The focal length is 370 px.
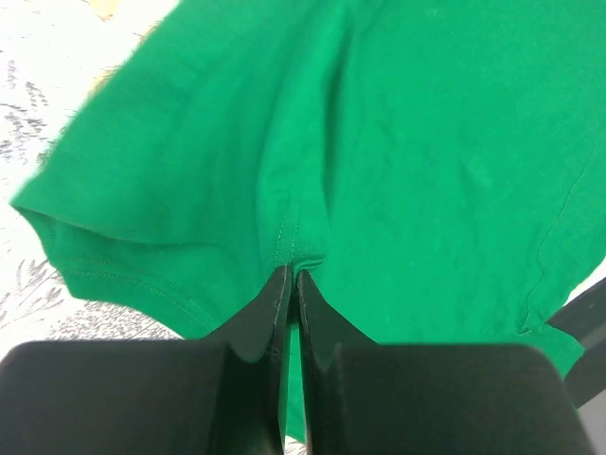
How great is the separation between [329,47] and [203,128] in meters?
0.096

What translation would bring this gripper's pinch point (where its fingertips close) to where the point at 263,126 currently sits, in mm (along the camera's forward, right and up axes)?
(93, -19, 86)

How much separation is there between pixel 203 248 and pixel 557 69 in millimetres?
296

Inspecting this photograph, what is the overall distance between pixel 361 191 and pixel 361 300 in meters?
0.086

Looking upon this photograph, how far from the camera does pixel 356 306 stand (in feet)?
0.957

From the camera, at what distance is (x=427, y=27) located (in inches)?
9.82

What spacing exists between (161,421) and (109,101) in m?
0.236

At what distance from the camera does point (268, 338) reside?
7.9 centimetres

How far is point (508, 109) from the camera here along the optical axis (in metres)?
0.278

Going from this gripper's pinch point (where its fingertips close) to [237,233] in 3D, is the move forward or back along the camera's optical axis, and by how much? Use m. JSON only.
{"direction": "forward", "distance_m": 0.106}

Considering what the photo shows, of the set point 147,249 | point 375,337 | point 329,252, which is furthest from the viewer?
point 375,337

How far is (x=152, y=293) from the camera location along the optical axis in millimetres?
254

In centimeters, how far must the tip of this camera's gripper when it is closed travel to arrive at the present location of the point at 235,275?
12.2

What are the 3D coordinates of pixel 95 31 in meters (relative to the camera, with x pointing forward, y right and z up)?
(0.212, -0.116, 0.115)

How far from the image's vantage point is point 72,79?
215mm

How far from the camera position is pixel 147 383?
31 millimetres

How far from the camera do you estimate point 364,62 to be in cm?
24.8

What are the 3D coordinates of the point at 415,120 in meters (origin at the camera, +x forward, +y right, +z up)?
(0.264, 0.085, 0.078)

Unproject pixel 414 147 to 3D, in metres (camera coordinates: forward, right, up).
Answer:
(0.269, 0.086, 0.061)

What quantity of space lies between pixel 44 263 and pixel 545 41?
384mm

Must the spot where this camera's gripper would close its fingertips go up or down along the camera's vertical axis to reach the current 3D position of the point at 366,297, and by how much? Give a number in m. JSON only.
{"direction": "down", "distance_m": 0.034}

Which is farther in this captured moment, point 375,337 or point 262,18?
point 375,337

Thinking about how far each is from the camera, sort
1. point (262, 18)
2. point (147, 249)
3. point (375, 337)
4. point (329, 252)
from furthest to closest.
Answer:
point (375, 337) → point (329, 252) → point (147, 249) → point (262, 18)

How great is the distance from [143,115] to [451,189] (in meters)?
0.224

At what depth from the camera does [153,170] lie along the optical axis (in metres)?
0.237

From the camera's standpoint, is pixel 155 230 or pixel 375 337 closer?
pixel 155 230

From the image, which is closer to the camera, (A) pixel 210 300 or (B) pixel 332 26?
(B) pixel 332 26
